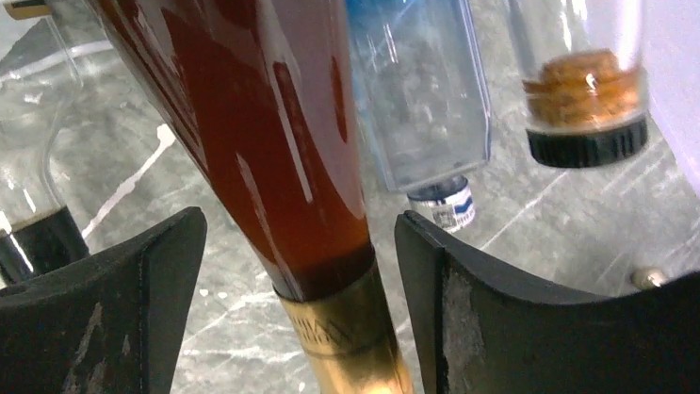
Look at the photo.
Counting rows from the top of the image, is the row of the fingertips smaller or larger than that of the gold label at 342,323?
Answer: The row number is smaller for the fingertips.
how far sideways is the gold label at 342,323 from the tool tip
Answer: Estimate: 0.013m right.
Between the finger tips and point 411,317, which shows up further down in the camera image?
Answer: Point 411,317 is further down in the camera image.
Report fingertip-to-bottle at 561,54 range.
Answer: approx 0.096m
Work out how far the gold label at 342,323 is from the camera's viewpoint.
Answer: That's 0.109m.
